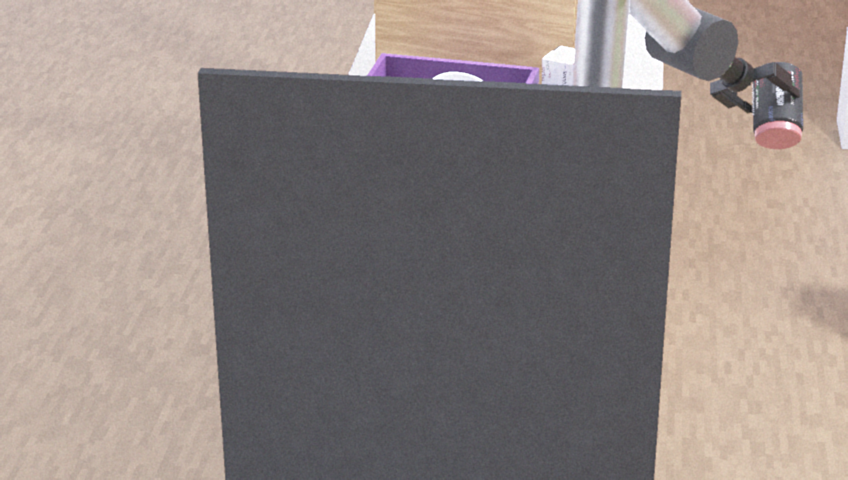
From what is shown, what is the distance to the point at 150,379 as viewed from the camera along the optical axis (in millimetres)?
4249

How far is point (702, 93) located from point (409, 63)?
254.4cm

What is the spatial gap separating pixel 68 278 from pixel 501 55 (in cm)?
172.2

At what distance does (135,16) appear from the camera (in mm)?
6324

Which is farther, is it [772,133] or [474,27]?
[474,27]

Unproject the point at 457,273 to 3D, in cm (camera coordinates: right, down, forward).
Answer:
(4.8, 4.8, 257.8)

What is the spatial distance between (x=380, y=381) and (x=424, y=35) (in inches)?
38.68

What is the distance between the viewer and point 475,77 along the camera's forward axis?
3.226 m

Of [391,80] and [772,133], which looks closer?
[391,80]

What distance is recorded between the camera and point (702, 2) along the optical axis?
253.01 inches

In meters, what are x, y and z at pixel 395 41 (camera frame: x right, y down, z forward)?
(-0.055, -0.386, 3.483)

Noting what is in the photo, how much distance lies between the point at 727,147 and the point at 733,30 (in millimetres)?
2472

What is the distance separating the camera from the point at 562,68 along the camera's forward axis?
3230mm

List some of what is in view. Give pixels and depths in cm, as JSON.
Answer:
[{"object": "jar", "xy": [778, 112], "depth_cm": 307.9}]

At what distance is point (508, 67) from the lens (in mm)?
3302

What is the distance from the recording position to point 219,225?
2.590 metres

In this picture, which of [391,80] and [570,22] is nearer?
[391,80]

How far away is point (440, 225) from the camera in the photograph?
8.346 ft
